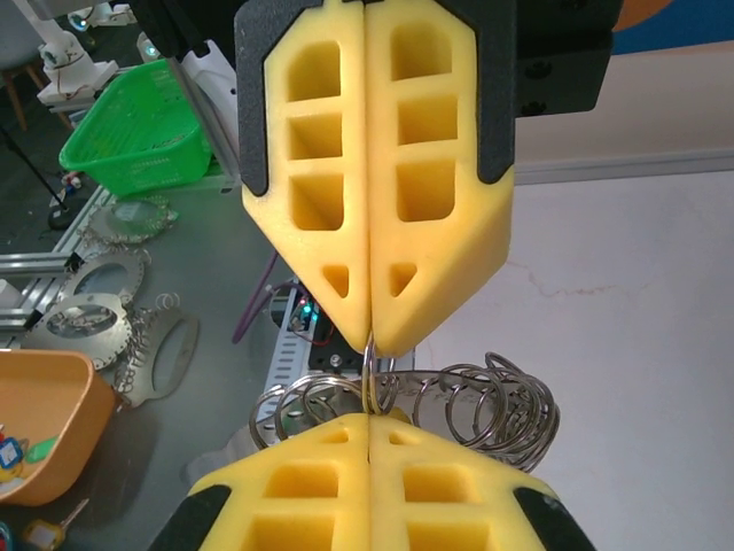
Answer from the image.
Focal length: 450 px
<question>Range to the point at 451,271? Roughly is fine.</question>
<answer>The depth is 8 centimetres.</answer>
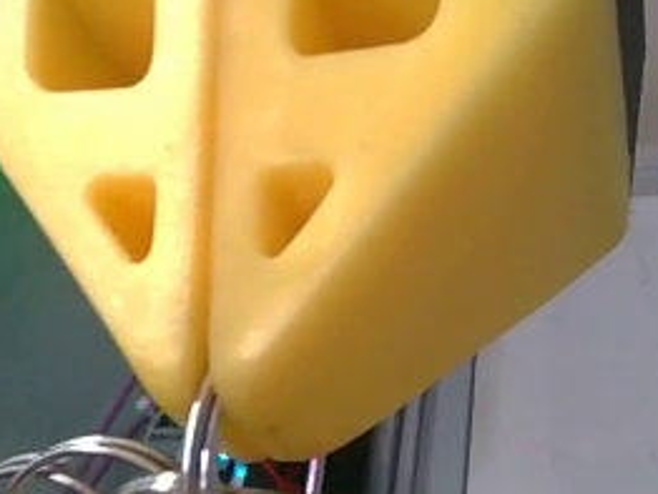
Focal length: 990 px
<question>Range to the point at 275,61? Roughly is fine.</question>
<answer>The depth is 6 centimetres.</answer>
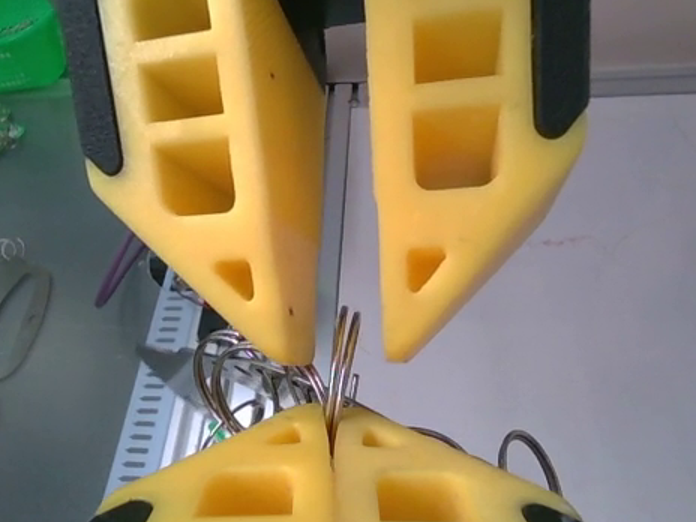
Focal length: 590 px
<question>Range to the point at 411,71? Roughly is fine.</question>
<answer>The depth is 7 centimetres.</answer>
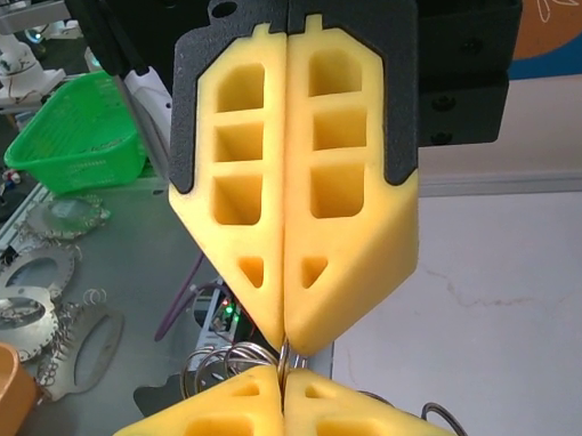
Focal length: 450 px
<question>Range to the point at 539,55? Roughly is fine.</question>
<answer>The depth is 63 centimetres.</answer>
